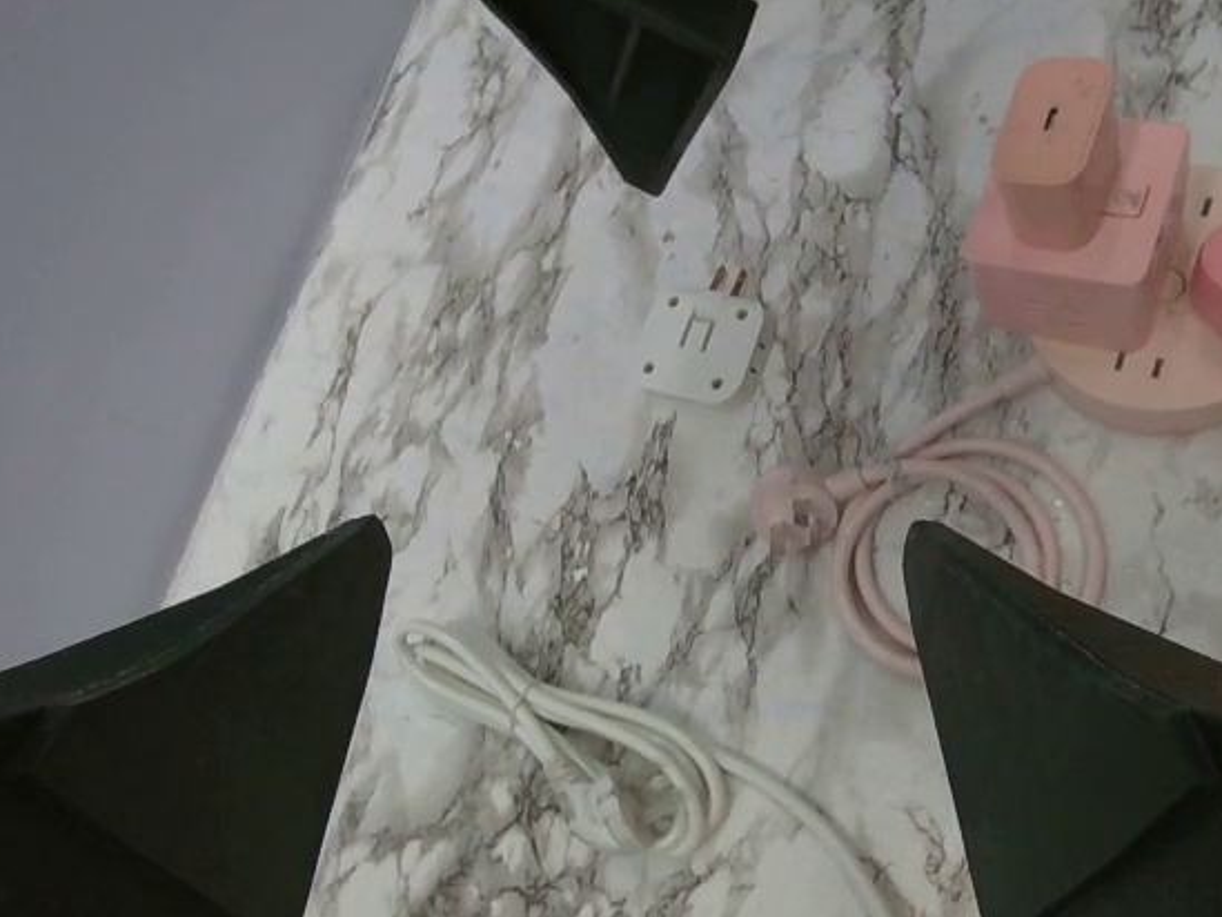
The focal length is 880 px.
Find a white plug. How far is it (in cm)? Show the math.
Position in the image: (704, 337)
Edges: (690, 399), (722, 269)
Apparent size = sqrt((722 - 690)**2 + (399 - 269)**2) = 134 px
Actual size ~ 7.1 cm
Depth = focal length * actual size / apparent size = 880 * 7.1 / 134 = 46.6 cm
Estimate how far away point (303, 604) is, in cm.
11.6
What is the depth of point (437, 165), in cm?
58.4
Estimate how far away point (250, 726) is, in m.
0.102
